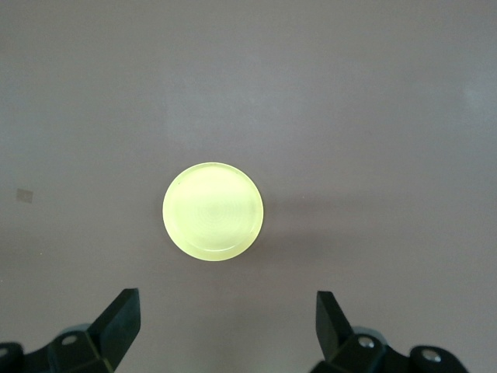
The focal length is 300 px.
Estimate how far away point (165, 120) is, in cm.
55.1
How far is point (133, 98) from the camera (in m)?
0.546
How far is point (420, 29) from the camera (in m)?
0.532
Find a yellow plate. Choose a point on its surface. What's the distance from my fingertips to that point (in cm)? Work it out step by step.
Where the fingertips would meet: at (230, 297), depth ≈ 16.4 cm
Yellow plate: at (213, 209), depth ≈ 56.7 cm
Ahead = object depth - fingertip depth = 56.7 - 16.4 = 40.3 cm
Right of the fingertips ≈ -5.9 cm
Down from the fingertips ≈ -1.9 cm
Distance = √(ahead² + right² + down²) = √(40.3² + (-5.9)² + (-1.9)²) = 40.8 cm
